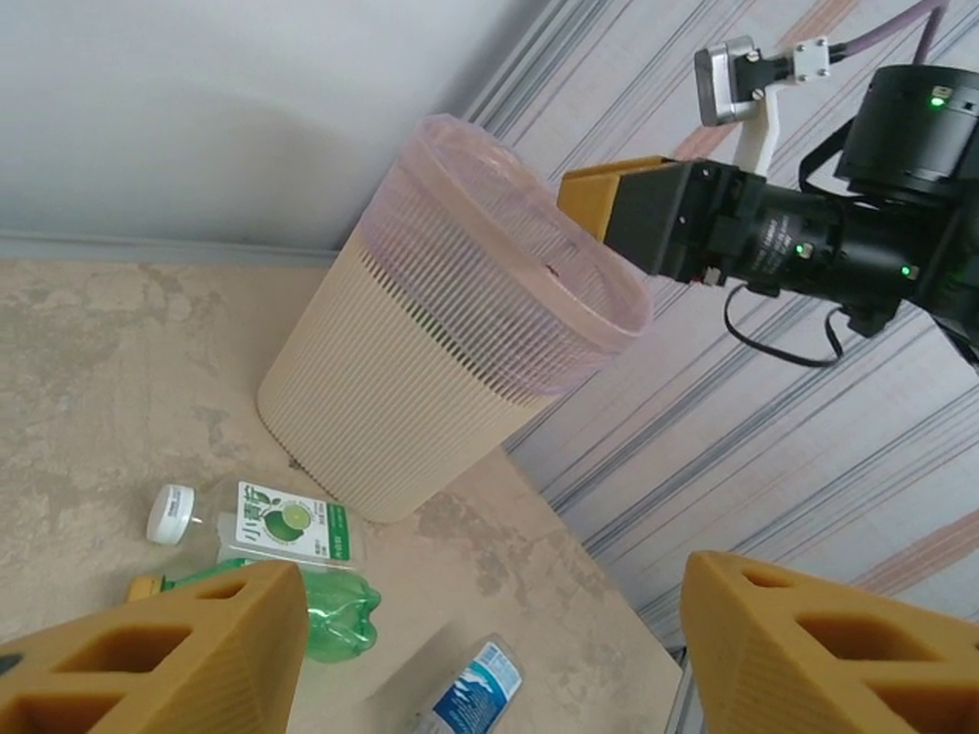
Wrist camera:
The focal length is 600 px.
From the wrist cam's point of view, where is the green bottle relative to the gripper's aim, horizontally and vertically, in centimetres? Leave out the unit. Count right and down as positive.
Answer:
-10.3, 26.3
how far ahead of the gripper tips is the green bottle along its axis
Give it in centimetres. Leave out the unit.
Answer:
23.4
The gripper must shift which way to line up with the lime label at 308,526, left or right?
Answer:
left
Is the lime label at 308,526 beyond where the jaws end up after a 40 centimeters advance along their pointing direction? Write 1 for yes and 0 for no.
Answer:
0
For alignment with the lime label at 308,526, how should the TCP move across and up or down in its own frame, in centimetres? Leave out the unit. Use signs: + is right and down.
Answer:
-13.9, 24.5
